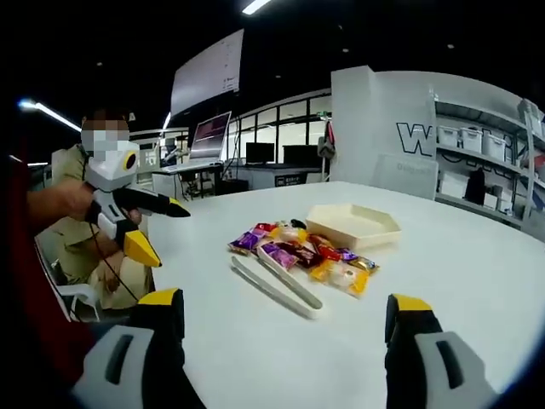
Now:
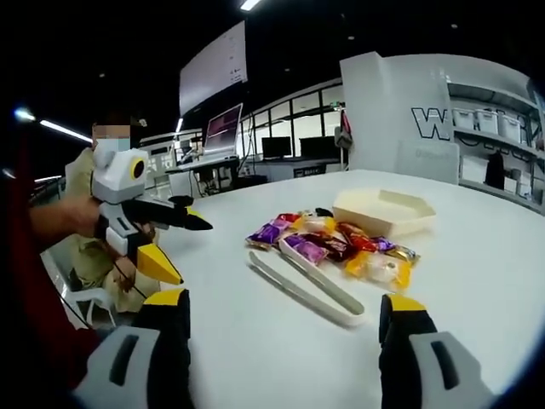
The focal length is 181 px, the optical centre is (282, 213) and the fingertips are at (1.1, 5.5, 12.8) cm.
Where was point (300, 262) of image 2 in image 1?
[274, 267]
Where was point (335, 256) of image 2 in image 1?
[303, 263]
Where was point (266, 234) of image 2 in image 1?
[246, 241]
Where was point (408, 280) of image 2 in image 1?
[364, 286]
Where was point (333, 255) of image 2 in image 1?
[302, 262]
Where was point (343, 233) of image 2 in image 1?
[313, 244]
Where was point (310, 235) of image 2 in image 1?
[284, 244]
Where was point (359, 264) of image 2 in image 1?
[323, 270]
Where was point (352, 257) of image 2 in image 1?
[317, 265]
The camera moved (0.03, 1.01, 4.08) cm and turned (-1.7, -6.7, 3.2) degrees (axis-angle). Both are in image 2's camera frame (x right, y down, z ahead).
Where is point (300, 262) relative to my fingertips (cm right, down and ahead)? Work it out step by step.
Same point in image 1: (274, 267)
Lens distortion: small
With the camera's turn undone = (274, 267) rotated by (1.7, 6.7, -3.2) degrees = (298, 261)
Shift in x = 298 - 300 = -2 px, too small to triangulate
Depth by eye: about 20.0 cm
Right of the camera: about 2.0 cm
Down from the camera: about 5.6 cm
Offset = (right, down, depth) - fingertips = (2.0, 5.6, 20.0) - (1.1, 5.5, 12.8) = (0.9, 0.1, 7.2) cm
Between the fingers? no
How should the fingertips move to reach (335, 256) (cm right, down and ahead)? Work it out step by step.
Same point in image 1: (303, 263)
Lens distortion: small
With the camera's turn undone = (303, 263) rotated by (1.7, 6.7, -3.2) degrees = (327, 256)
Shift in x = 327 - 335 = -8 px, too small to triangulate
Depth by eye: about 20.1 cm
Right of the camera: about 6.2 cm
Down from the camera: about 5.1 cm
Offset = (right, down, depth) - fingertips = (6.2, 5.1, 20.1) - (1.1, 5.5, 12.8) = (5.1, -0.4, 7.3) cm
Between the fingers? no
